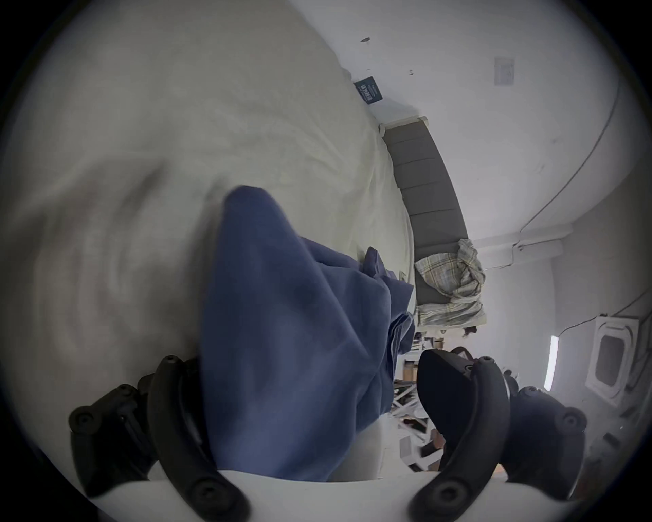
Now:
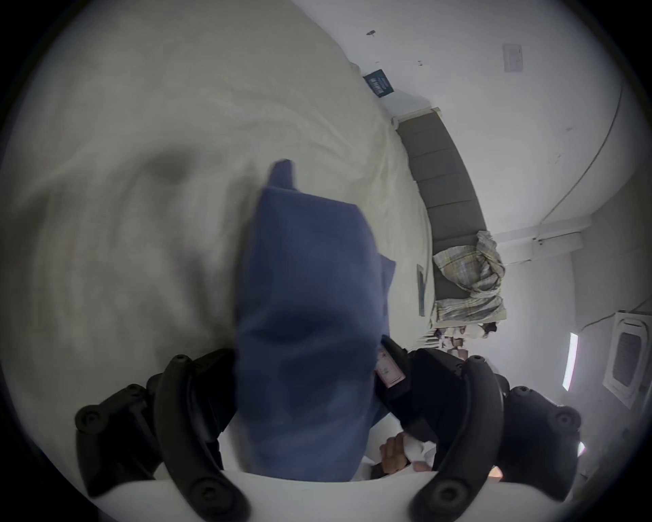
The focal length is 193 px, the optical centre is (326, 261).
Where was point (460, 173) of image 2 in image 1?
[444, 183]
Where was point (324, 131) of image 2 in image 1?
[320, 144]
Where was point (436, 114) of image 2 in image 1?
[422, 123]
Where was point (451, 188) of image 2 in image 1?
[434, 197]
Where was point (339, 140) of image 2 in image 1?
[332, 153]
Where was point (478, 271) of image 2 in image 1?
[459, 278]
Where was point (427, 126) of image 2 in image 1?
[413, 134]
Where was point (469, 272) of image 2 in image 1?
[450, 279]
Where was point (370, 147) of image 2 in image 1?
[360, 158]
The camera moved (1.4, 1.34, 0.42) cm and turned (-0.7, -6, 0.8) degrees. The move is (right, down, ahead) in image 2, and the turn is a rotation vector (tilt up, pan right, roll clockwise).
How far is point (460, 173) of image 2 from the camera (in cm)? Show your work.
Same point in image 1: (444, 183)
Lens distortion: too large to triangulate
Depth by eye ≈ 70.3 cm
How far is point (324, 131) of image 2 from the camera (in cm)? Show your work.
Same point in image 1: (320, 144)
Lens distortion: too large to triangulate
Depth by eye ≈ 19.9 cm
